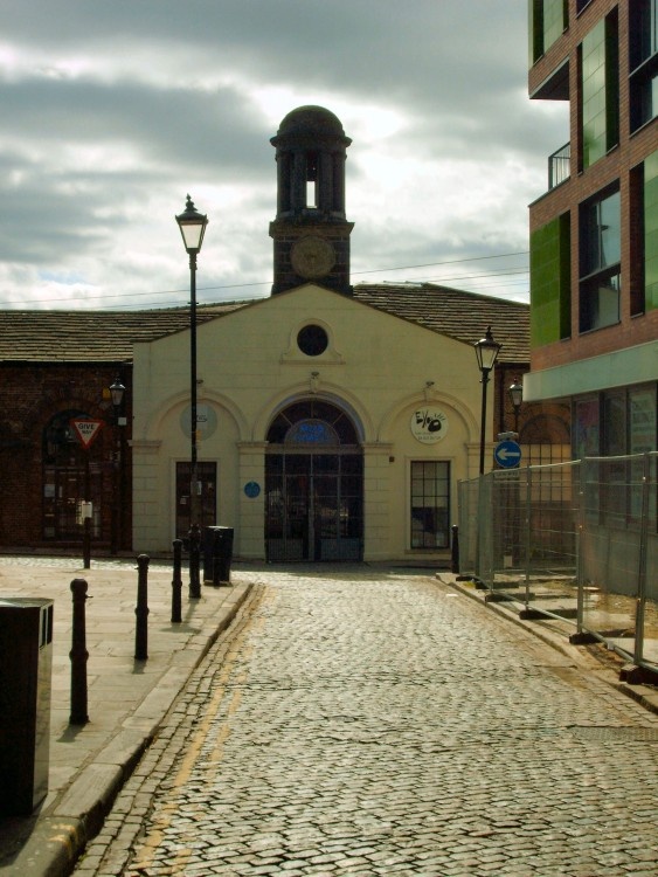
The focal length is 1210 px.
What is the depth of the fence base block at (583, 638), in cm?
1314.8
